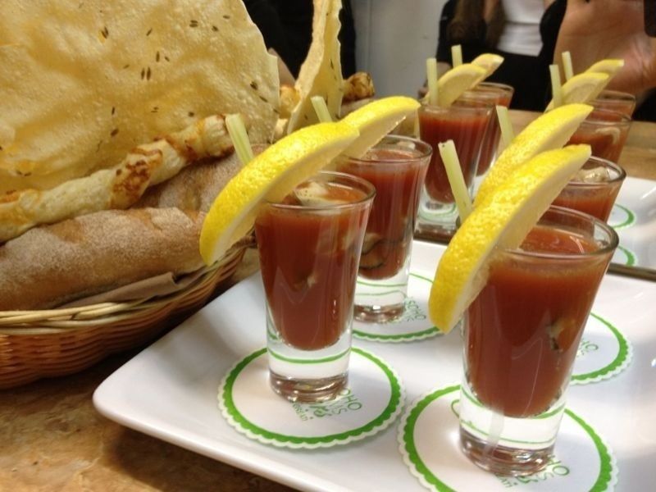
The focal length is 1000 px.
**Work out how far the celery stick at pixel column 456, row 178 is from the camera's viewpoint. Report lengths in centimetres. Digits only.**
39.4

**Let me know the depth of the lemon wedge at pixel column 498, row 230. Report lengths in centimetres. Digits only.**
35.7

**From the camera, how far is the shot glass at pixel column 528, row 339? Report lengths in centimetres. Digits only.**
39.3

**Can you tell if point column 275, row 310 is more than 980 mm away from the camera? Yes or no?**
no

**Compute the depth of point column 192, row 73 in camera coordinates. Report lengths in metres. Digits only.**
0.508

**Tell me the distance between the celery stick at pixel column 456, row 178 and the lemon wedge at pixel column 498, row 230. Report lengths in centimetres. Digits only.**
4.4

